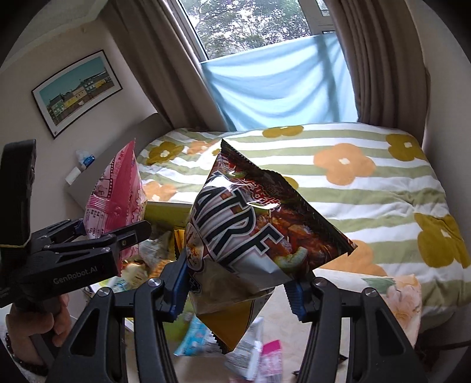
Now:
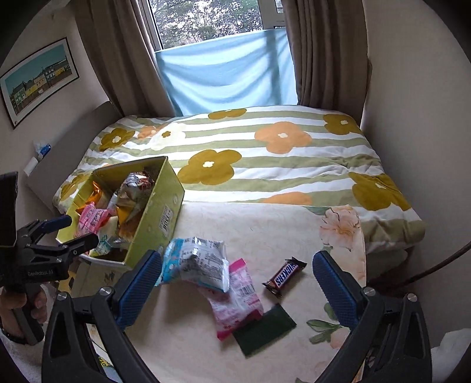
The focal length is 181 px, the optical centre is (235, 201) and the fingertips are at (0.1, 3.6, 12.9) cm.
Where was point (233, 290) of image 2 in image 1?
[258, 377]
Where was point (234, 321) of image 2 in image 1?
out of view
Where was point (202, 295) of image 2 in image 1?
[225, 370]
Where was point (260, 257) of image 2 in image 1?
[298, 341]
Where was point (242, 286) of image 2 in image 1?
[269, 374]
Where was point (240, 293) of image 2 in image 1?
[265, 381]
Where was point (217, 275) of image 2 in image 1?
[242, 363]
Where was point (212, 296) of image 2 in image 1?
[234, 376]
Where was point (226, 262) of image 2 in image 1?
[259, 344]
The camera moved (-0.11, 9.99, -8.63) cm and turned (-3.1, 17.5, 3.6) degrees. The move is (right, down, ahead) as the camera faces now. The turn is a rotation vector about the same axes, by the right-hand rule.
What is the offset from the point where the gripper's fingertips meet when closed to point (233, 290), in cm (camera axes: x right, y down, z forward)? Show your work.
Same point in image 1: (258, 377)
Lens distortion: too large to triangulate
Depth ≈ 27.4 cm
Right of the camera ≈ -0.4 cm
Down from the camera ≈ 14.8 cm
Offset = (right, down, depth) - fingertips = (-0.4, 14.8, 27.4) - (0.1, 3.6, 12.9) = (-0.5, 11.2, 14.5) cm
Is that point where the fingertips would close? no
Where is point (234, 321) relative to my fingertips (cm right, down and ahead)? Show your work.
Same point in image 1: out of view, so can't triangulate
Depth ≈ 23.6 cm
Right of the camera ≈ -0.1 cm
Down from the camera ≈ 18.6 cm
Offset = (right, down, depth) - fingertips = (-0.1, 18.6, 23.6) - (0.1, 3.6, 12.9) = (-0.2, 15.0, 10.7) cm
Is that point where the fingertips would close? no
